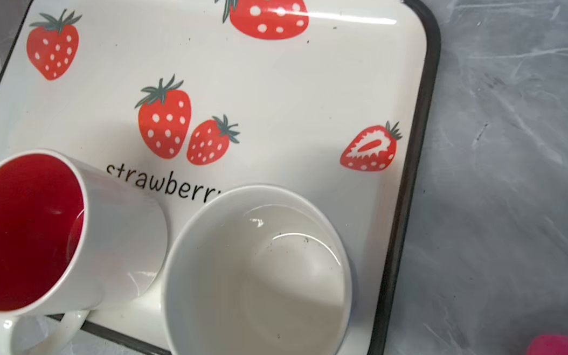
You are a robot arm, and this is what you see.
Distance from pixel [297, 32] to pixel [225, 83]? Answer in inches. 2.6
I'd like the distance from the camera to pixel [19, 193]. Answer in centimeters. 23.3
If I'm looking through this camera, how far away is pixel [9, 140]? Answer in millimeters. 331
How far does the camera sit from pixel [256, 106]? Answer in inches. 10.9
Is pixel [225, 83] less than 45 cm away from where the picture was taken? Yes
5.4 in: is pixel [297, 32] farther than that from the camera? Yes
